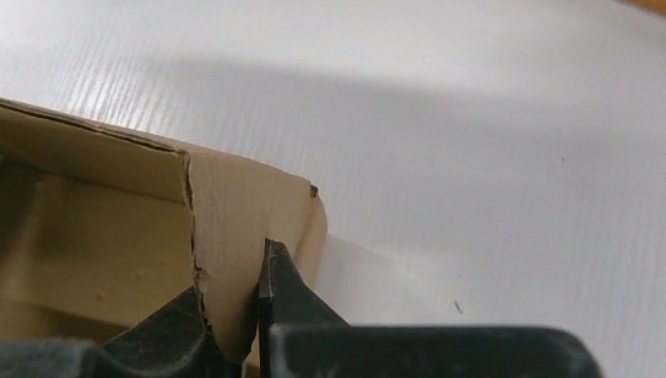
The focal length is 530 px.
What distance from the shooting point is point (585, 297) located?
0.24 meters

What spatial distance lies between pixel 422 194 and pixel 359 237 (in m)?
0.04

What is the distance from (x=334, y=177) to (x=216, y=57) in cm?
9.1

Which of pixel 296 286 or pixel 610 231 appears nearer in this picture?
pixel 296 286

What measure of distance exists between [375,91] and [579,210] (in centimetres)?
10.7

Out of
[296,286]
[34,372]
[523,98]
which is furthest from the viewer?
[523,98]

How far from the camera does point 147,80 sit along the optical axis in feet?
0.91

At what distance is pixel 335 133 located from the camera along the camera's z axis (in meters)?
0.26

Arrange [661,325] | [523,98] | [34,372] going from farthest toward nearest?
1. [523,98]
2. [661,325]
3. [34,372]

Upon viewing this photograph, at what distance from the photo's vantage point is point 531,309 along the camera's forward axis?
0.784 ft

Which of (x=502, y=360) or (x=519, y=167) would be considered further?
(x=519, y=167)

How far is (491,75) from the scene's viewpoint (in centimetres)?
26.7

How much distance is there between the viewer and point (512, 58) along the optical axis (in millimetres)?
268

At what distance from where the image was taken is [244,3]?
0.28 m

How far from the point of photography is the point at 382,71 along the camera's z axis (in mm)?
270

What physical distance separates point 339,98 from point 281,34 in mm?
48

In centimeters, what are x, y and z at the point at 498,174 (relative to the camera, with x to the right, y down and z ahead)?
(7.5, -0.7, 25.4)

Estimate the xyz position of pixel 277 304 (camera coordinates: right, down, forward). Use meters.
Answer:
(-0.010, 0.021, 0.095)

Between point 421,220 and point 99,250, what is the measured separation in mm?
151

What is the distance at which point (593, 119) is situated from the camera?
0.849ft

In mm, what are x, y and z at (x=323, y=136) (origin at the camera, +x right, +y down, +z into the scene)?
(-5, -26, 263)

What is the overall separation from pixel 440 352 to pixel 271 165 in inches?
9.11

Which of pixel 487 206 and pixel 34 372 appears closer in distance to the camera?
pixel 34 372
